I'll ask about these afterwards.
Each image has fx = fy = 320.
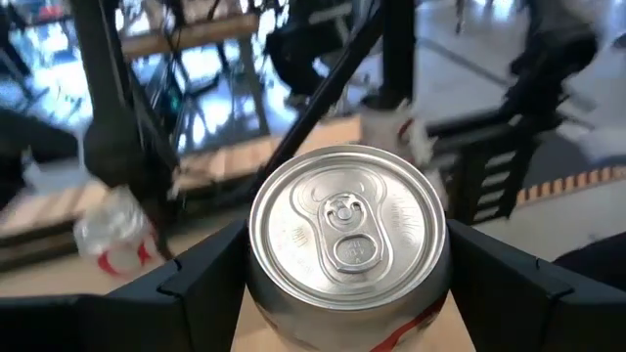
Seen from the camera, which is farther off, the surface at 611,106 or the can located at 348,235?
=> surface at 611,106
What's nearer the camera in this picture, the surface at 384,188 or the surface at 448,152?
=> surface at 384,188
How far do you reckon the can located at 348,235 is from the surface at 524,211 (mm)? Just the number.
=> 1535
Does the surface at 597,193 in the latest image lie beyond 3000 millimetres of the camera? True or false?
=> False.
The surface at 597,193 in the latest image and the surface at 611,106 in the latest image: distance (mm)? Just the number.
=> 888
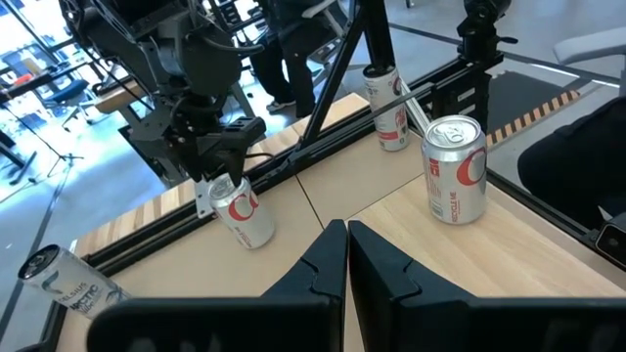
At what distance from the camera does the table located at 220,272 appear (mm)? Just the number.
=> 522
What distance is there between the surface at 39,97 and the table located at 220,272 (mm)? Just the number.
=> 4376
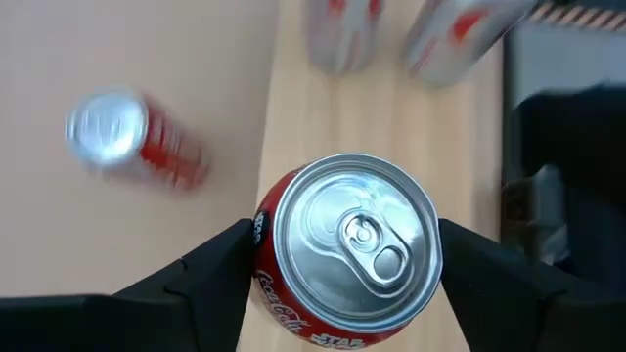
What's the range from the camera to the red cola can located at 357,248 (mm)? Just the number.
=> 94
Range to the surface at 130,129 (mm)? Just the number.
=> 217
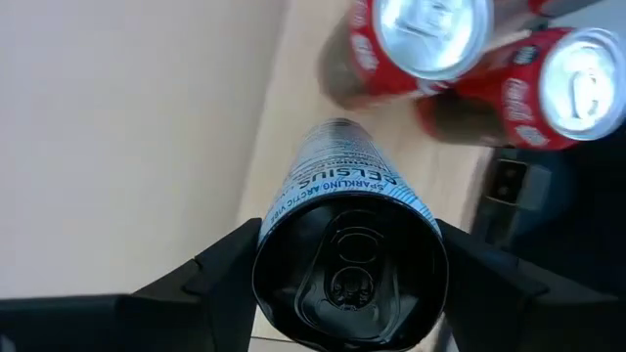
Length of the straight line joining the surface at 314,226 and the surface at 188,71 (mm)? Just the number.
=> 260
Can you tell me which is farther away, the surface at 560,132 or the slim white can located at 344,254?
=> surface at 560,132
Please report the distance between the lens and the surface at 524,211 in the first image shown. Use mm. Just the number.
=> 1337
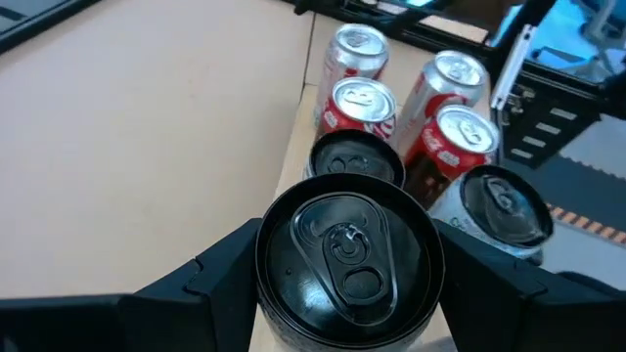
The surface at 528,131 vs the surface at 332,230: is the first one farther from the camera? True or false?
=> True.
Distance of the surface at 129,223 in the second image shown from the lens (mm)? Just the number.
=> 703
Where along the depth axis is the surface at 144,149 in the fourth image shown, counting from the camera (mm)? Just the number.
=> 288
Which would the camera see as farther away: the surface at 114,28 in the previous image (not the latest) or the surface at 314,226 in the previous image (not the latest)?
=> surface at 114,28 in the previous image (not the latest)
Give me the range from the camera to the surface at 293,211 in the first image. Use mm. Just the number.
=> 91
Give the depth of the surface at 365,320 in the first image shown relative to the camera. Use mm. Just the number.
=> 78
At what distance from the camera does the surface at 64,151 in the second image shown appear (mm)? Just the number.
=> 3665
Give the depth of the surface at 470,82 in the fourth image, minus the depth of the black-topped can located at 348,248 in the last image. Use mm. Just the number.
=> 108
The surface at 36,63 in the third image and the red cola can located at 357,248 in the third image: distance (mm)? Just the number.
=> 435
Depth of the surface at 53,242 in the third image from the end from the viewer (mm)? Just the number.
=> 304
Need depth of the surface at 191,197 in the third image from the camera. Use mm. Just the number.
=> 328
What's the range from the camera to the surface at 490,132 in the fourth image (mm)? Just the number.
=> 189
